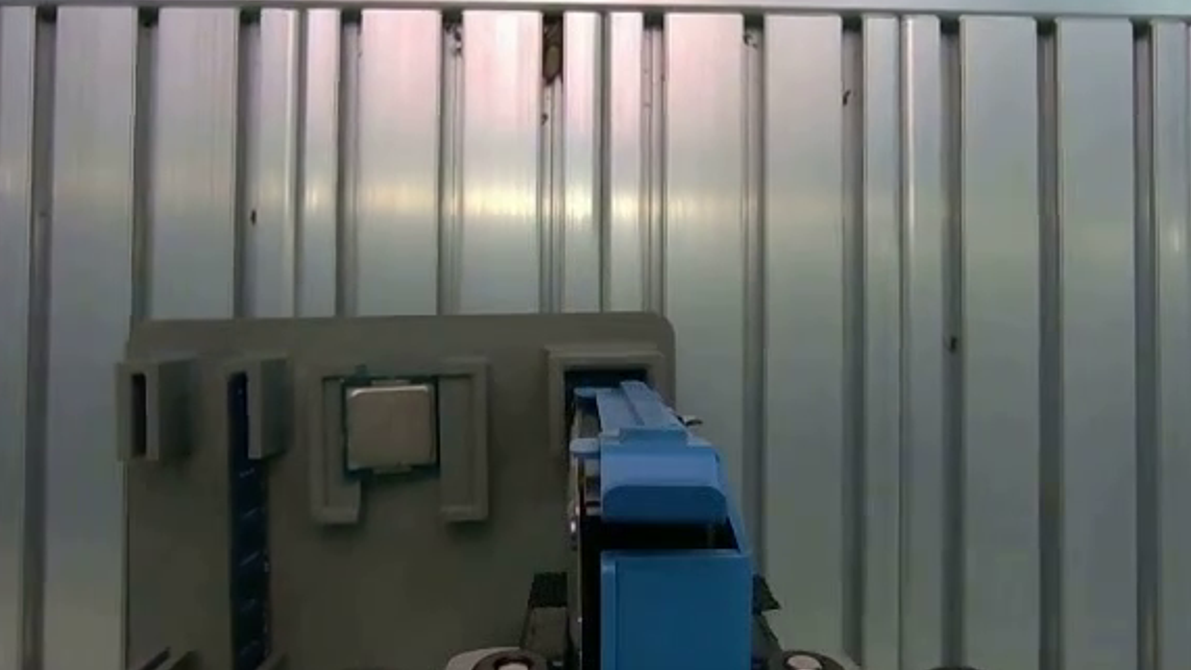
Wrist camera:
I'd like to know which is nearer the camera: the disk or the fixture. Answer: disk
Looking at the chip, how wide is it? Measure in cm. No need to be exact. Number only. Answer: 3
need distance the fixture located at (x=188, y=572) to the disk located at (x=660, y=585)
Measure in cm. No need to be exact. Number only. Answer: 26
